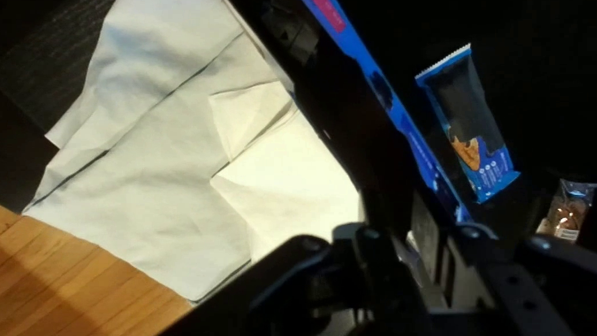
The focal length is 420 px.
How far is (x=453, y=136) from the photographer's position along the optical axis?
1.182 ft

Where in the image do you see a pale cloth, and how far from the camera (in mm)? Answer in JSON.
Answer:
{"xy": [141, 144], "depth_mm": 334}

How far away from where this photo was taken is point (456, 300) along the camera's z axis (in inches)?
4.80

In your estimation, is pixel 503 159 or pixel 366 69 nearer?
pixel 366 69

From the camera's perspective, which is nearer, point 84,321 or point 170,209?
point 170,209

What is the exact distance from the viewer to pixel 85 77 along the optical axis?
1.124ft

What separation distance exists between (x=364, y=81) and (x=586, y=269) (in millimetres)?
112

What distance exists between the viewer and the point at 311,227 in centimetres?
36.1

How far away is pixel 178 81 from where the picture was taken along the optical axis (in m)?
0.324

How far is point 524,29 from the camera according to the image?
1.118ft

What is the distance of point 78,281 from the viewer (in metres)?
1.308

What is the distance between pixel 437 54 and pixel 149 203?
269 millimetres

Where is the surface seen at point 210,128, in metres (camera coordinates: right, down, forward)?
(-0.069, -0.031, 0.336)

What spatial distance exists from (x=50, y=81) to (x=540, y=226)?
1.497 feet

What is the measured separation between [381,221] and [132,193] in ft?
0.877

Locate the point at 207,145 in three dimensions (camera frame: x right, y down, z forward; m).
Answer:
(-0.072, -0.018, 0.342)

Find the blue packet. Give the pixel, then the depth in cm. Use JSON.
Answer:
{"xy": [469, 126], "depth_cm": 35.7}

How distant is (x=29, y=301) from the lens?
133.5 cm

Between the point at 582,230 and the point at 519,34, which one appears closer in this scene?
the point at 519,34
